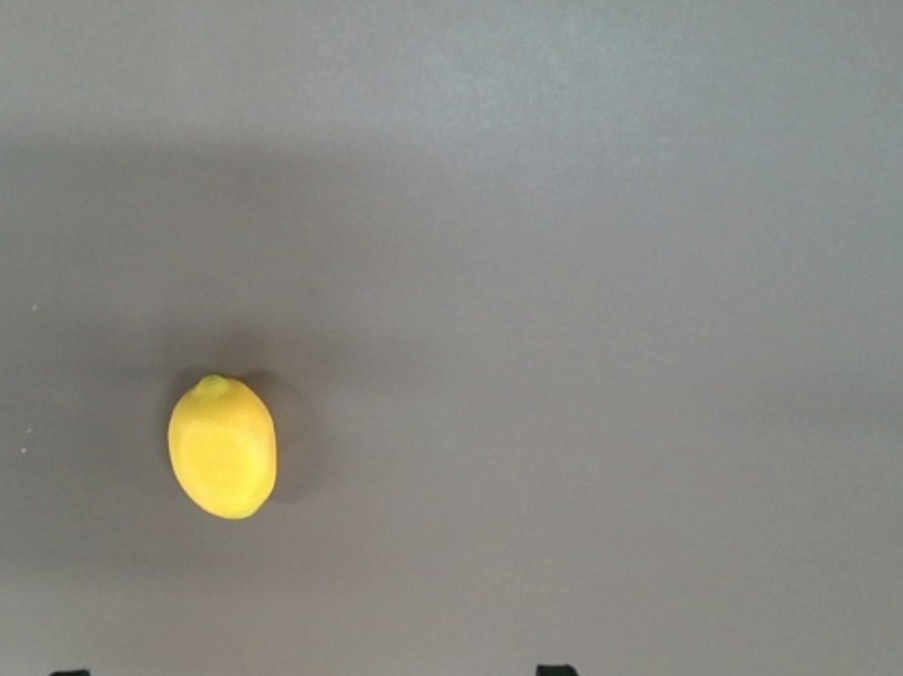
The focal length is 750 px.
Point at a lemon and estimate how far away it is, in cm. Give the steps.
Position in the image: (224, 441)
Edges: (216, 375), (227, 518)
Size in pixels = √((227 - 216)² + (518 - 375)²) = 143 px
True size ≈ 8.8 cm
Depth = focal length × true size / size in pixels = 750 × 8.8 / 143 = 46.2 cm
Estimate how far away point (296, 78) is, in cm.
41.0
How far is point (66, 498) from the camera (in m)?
0.505
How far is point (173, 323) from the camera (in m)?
0.460
